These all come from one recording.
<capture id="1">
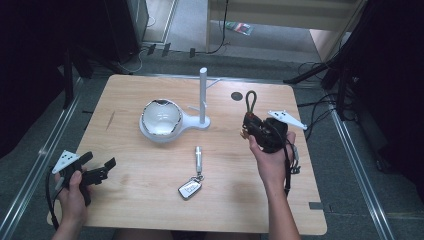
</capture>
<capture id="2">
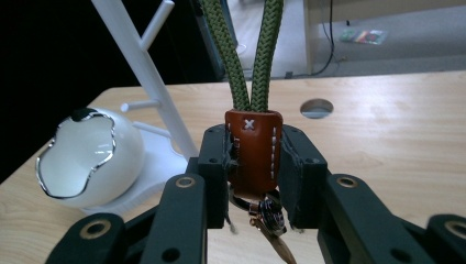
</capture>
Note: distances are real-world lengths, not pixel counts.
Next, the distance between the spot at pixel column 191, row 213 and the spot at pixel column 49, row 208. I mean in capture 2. ~43.0 cm
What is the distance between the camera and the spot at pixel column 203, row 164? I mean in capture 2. ~7.5 cm
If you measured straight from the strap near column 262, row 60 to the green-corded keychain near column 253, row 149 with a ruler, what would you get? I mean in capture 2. ~3.5 cm
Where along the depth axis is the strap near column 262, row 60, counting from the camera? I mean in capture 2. ~9.4 cm
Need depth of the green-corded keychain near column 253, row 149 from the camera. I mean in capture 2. ~9.3 cm
